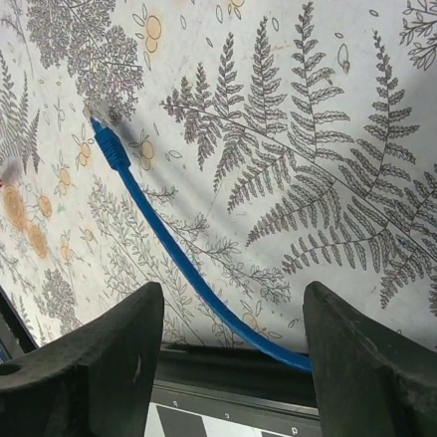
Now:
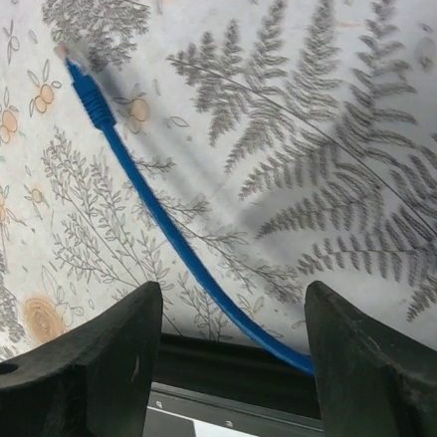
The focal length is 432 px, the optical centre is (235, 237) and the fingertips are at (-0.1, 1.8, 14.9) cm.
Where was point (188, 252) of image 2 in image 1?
[187, 265]
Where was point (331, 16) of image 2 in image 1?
[268, 43]
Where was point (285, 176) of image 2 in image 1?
[258, 186]
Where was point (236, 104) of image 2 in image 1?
[212, 131]
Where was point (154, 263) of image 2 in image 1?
[175, 280]
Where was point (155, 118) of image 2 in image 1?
[158, 155]
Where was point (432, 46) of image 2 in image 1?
[347, 49]
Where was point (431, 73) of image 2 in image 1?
[351, 73]
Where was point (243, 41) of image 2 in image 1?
[208, 78]
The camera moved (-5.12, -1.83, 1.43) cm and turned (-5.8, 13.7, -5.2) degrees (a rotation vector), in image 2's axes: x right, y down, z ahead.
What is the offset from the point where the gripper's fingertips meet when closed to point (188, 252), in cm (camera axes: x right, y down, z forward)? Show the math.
Same point in image 1: (187, 265)
Lens distortion: small
Corrected for the turn = (187, 265) rotated by (5.8, -13.7, 5.2) degrees = (77, 212)
Shift in x = 77 - 188 = -111 px
Pixels from centre = 77 - 235 = -158 px
Depth = (focal length * move right - pixels from centre * move ahead) / shift = (432 * (-5.12) - (-158) * 1.43) / (-111) = (-2211.84 - (-225.94)) / (-111) = -1985.9 / (-111) = 17.9 cm
Right of the camera = (x - centre x) * depth / focal length = (188 - 235) * 17.9 / 432 = -1.9 cm
Down from the camera = (y - centre y) * depth / focal length = (252 - 237) * 17.9 / 432 = 0.6 cm
From the fingertips = (right, down, depth) - fingertips = (-1.9, 0.6, 17.9) - (-0.1, 1.8, 14.9) = (-1.8, -1.2, 3.0) cm
Between the fingers? no
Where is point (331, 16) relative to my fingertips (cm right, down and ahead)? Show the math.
Same point in image 1: (268, 43)
Lens distortion: small
Corrected for the turn = (268, 43) rotated by (5.8, -13.7, 5.2) degrees = (184, -14)
Shift in x = 184 - 331 = -147 px
Pixels from centre = 184 - 235 = -51 px
Depth = (focal length * move right - pixels from centre * move ahead) / shift = (432 * (-5.12) - (-51) * 1.43) / (-147) = (-2211.84 - (-72.93)) / (-147) = -2138.91 / (-147) = 14.6 cm
Right of the camera = (x - centre x) * depth / focal length = (331 - 235) * 14.6 / 432 = 3.2 cm
Down from the camera = (y - centre y) * depth / focal length = (16 - 237) * 14.6 / 432 = -7.5 cm
From the fingertips = (right, down, depth) - fingertips = (3.2, -7.5, 14.6) - (-0.1, 1.8, 14.9) = (3.3, -9.3, -0.3) cm
Between the fingers? no
